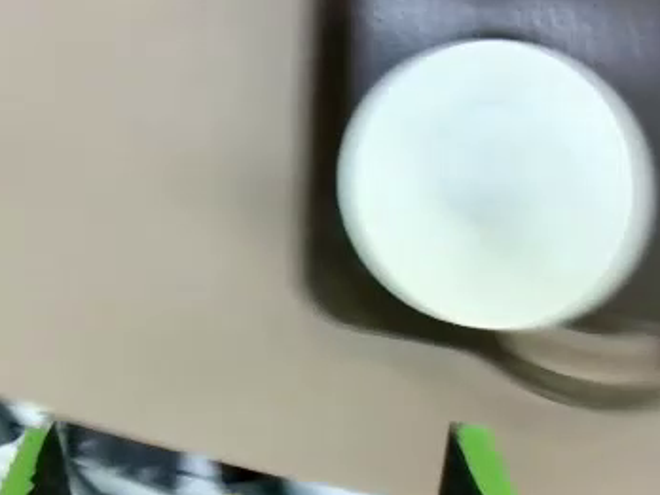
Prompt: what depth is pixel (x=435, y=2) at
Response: 286 millimetres.

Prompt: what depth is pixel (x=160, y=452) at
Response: 594 millimetres.

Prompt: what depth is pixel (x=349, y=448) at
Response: 380 millimetres.

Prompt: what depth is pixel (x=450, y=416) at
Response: 359 millimetres.

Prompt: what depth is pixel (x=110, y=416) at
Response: 411 millimetres.

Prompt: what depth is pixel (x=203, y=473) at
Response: 606 millimetres.

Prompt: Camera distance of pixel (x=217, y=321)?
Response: 368 millimetres.

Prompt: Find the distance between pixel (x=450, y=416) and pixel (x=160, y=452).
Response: 335 millimetres.

